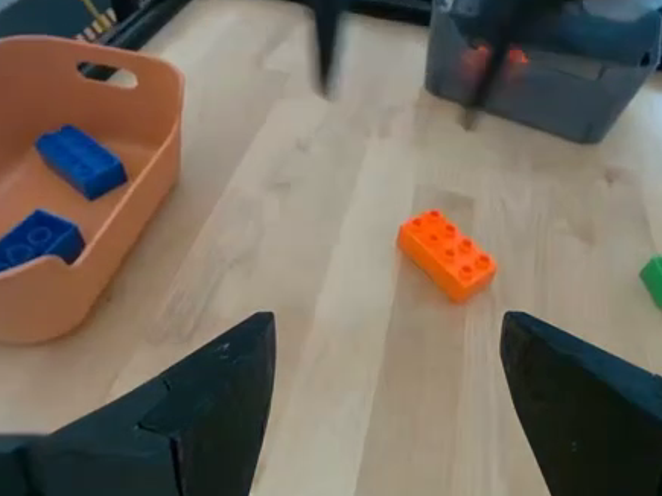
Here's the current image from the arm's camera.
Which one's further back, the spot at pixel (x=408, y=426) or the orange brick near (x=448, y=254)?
The orange brick near (x=448, y=254).

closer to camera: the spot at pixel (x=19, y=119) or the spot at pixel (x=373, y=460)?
The spot at pixel (x=373, y=460).

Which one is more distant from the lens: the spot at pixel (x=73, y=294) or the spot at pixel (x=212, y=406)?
The spot at pixel (x=73, y=294).

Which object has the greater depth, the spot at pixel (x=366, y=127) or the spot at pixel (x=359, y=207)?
The spot at pixel (x=366, y=127).

